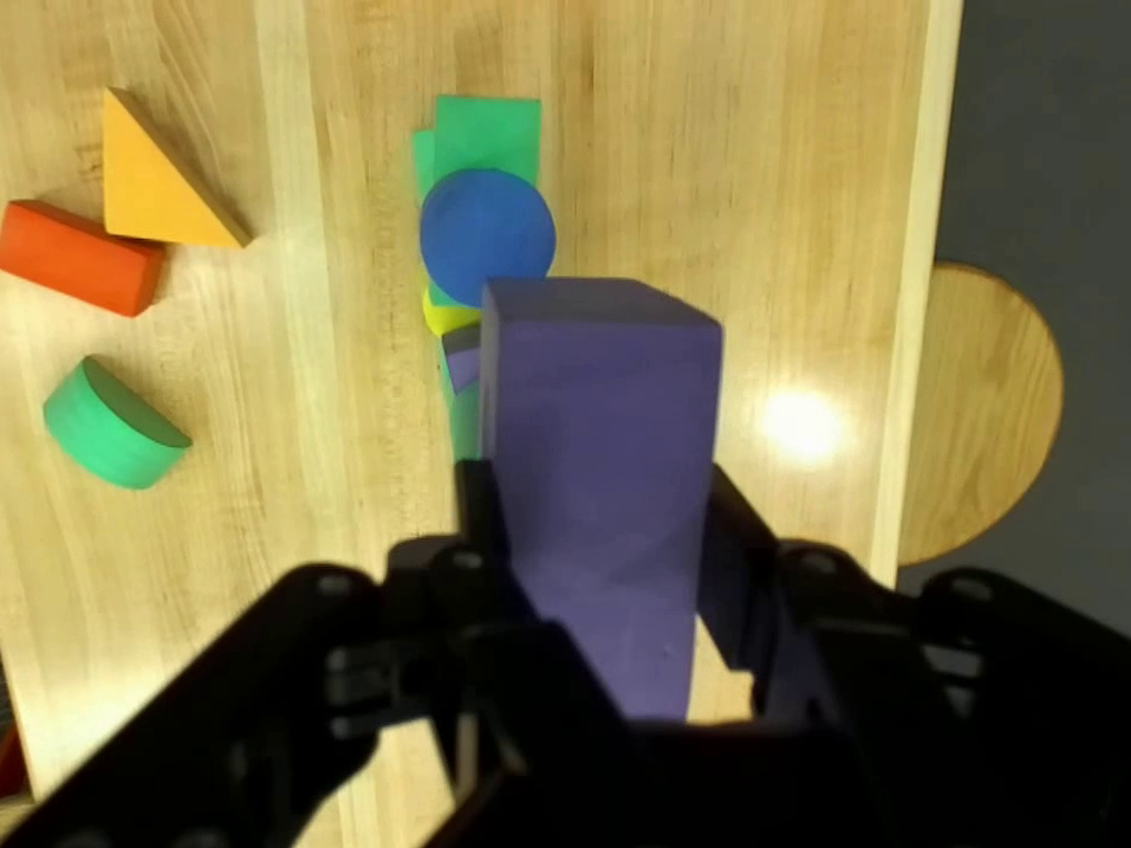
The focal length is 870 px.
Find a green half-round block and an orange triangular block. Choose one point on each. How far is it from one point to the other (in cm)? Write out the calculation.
Green half-round block: at (112, 427), depth ~ 48.4 cm
Orange triangular block: at (160, 185), depth ~ 45.2 cm
Difference in the image plane ~ 13.2 cm
Depth difference = 48.4 - 45.2 = 3.2 cm
Total distance = sqrt(difference in the image plane**2 + depth difference**2) = sqrt(13.2**2 + 3.2**2) = 13.6 cm
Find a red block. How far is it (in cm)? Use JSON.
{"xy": [79, 257], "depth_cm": 45.8}
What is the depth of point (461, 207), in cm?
24.1
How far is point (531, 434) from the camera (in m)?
0.154
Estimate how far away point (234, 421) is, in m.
0.530
